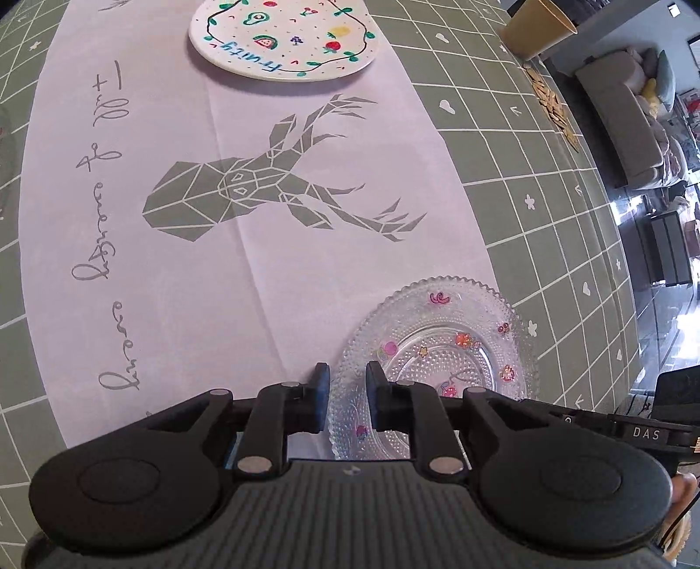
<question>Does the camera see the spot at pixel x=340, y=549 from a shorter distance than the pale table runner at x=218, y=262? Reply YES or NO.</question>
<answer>YES</answer>
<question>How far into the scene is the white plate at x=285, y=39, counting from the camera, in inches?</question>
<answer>7.1 inches.</answer>
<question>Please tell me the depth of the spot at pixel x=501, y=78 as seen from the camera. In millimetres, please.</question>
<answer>About 260 millimetres from the camera.</answer>
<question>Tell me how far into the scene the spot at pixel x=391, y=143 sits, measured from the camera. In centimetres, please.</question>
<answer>Looks like 19.9 centimetres.</answer>
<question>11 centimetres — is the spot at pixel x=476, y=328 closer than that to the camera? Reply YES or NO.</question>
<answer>NO</answer>
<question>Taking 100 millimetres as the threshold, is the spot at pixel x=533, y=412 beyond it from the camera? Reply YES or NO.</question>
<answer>NO</answer>
